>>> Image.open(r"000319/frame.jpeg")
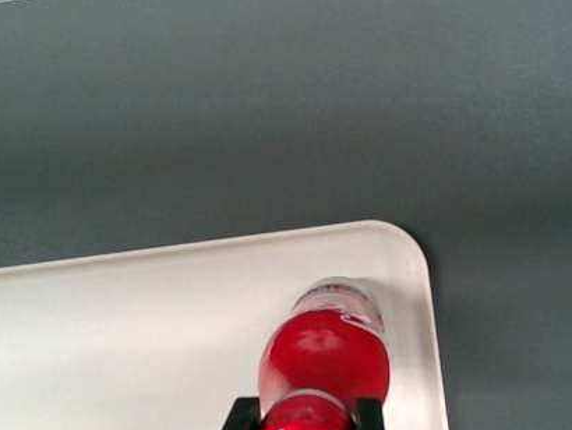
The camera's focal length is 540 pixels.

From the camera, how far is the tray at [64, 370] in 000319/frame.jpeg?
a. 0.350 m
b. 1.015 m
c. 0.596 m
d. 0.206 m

a

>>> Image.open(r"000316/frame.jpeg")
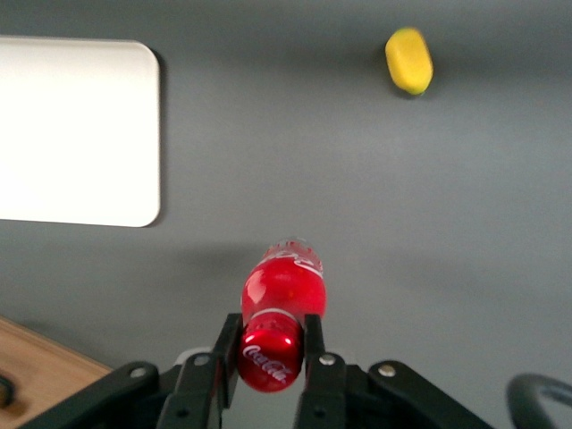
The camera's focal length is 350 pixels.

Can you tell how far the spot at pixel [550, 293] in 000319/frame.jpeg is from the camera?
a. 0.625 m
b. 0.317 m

b

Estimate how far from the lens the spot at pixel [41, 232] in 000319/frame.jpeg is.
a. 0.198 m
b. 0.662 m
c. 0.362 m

c

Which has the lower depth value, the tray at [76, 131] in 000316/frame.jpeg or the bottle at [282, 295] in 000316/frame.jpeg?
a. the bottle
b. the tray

a

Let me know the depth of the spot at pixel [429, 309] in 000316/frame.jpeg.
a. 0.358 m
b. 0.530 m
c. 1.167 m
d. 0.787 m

b

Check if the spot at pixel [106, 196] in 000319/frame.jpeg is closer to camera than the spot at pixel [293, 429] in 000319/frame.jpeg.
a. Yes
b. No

b

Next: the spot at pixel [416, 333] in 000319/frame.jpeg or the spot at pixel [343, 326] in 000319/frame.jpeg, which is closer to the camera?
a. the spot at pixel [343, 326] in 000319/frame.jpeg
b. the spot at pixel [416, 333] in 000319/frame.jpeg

a

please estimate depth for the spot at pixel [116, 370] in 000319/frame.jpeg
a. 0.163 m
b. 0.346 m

b

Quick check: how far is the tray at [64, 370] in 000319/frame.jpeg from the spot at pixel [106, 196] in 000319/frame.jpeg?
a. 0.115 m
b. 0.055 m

a

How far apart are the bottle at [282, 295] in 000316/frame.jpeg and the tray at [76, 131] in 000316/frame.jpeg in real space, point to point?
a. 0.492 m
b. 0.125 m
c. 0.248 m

a

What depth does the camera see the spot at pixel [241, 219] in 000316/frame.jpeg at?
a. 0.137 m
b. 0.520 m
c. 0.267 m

b

